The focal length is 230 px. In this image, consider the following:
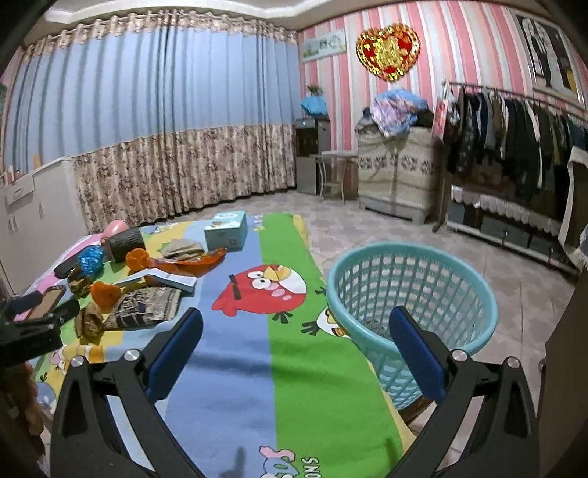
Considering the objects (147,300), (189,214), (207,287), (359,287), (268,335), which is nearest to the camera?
(268,335)

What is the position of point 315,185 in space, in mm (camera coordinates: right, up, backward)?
(263, 718, -2868)

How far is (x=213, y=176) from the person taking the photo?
2492 millimetres

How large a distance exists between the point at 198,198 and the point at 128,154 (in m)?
0.998

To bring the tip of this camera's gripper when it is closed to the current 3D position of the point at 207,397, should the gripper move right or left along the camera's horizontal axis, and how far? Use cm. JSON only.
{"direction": "left", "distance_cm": 7.6}

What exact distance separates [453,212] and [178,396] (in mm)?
2141

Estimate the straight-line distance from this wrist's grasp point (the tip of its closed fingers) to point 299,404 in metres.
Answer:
0.096

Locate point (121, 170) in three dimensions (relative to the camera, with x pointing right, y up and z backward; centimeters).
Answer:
(-175.9, 72.3, -171.3)

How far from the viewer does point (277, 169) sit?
9.768ft

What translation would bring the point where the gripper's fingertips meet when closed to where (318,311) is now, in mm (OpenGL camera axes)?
(27, -46, -130)

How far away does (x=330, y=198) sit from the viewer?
2.719 meters

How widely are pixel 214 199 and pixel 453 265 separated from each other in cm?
264.9

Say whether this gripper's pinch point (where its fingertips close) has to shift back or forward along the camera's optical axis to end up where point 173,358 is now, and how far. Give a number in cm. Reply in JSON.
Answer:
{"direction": "back", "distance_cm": 5.7}

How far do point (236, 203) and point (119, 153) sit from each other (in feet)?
5.043

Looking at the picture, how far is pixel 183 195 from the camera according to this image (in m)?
2.304

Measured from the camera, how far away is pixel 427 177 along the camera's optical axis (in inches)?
65.34

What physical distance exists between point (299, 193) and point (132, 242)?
276.1 cm

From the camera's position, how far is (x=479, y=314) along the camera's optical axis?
0.768ft

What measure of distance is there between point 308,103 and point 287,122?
42.0 cm

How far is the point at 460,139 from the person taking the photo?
132.7cm

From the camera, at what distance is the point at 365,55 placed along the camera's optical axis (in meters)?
1.935

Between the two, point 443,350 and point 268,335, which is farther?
point 268,335

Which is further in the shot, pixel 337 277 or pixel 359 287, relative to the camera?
pixel 359 287

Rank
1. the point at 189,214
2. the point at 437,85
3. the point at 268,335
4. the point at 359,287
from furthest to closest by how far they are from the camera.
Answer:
the point at 189,214 > the point at 437,85 > the point at 359,287 > the point at 268,335

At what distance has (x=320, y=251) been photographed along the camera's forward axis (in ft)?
4.787

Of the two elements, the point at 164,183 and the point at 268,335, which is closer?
the point at 268,335

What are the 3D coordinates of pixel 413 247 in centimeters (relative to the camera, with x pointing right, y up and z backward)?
(21.0, -1.0, -36.2)
